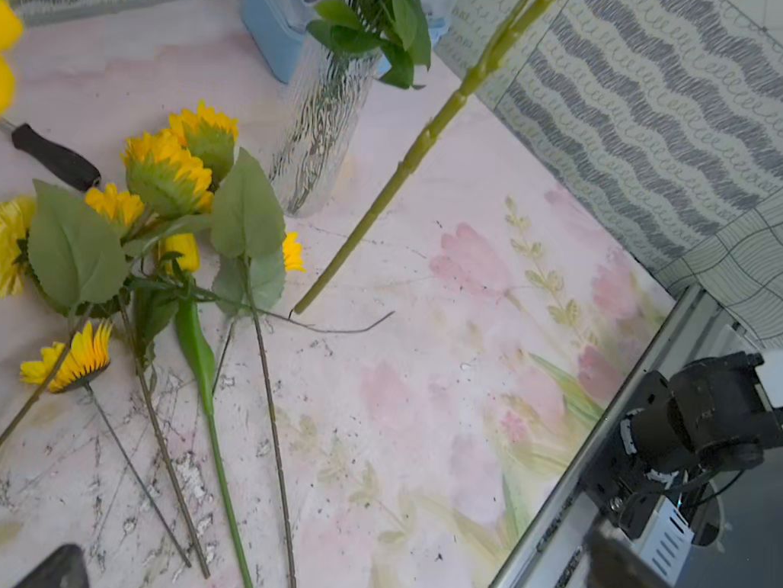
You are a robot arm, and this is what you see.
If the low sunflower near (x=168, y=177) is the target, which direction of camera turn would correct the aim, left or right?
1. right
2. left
2
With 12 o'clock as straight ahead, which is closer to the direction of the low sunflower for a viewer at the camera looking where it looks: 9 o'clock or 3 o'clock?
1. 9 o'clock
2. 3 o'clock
1
